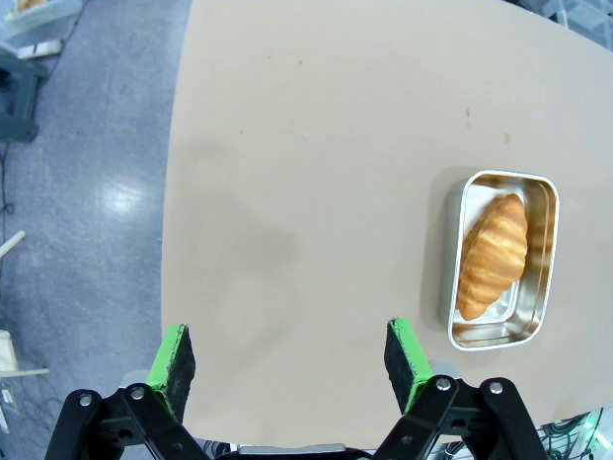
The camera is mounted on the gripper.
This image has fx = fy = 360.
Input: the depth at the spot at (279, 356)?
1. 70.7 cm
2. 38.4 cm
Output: 2
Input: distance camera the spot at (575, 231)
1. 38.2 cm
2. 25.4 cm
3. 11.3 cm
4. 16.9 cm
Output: 1
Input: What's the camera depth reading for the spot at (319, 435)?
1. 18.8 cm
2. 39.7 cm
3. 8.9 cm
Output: 2
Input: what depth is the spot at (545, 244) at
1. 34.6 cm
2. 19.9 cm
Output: 1
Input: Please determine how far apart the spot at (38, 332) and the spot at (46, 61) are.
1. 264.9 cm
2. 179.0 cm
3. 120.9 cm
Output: 3
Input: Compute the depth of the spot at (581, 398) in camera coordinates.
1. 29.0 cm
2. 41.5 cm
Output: 2
